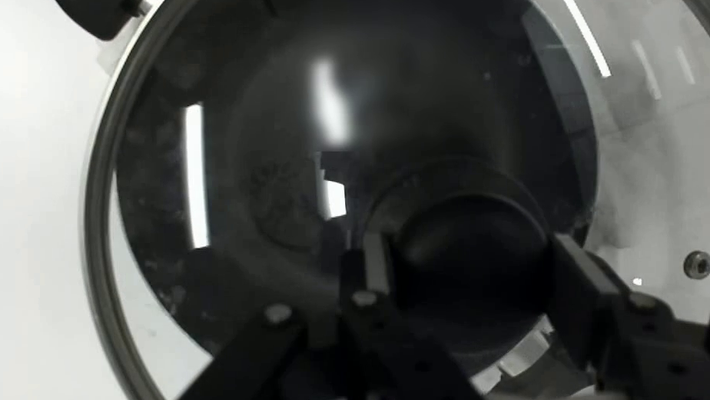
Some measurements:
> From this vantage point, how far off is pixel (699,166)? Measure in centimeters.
37.8
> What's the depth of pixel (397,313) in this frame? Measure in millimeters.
121
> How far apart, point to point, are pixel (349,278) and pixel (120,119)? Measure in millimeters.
116
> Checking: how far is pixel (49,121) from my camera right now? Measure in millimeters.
398
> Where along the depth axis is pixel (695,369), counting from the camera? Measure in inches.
3.8
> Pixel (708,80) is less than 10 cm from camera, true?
no
